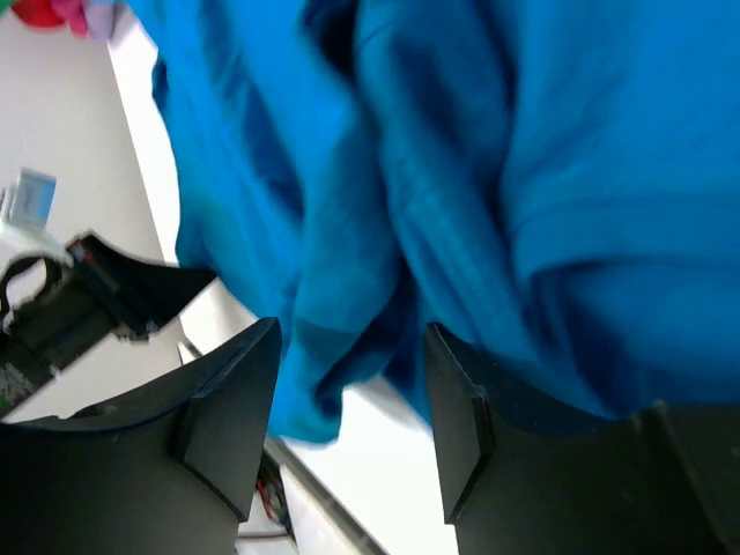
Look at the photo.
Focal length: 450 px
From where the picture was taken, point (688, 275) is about 4.2in away.
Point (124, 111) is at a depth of 26.0in.
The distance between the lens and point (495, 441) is 2.9in.
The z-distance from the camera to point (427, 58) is 4.9in.
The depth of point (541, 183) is 5.0in.
